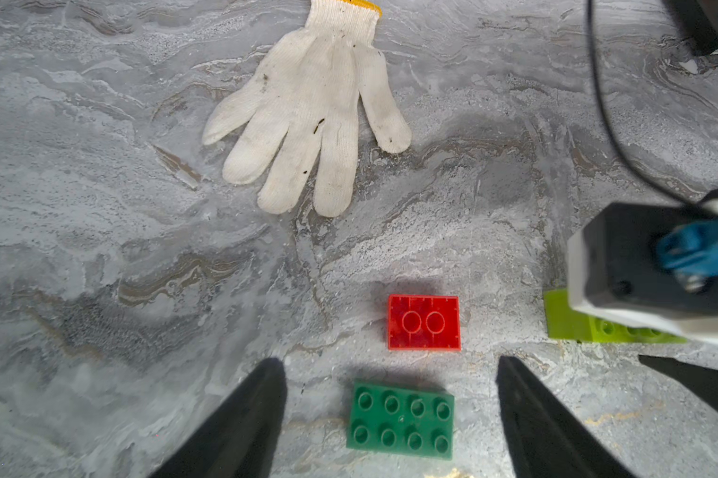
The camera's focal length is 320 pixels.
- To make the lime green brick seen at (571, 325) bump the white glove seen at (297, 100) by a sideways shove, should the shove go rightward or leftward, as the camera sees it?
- leftward
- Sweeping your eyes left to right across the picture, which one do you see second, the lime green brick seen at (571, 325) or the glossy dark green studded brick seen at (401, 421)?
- the lime green brick
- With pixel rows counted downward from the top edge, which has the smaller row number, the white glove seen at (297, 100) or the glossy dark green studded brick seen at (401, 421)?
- the white glove
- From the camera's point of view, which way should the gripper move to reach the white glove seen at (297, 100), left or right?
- left
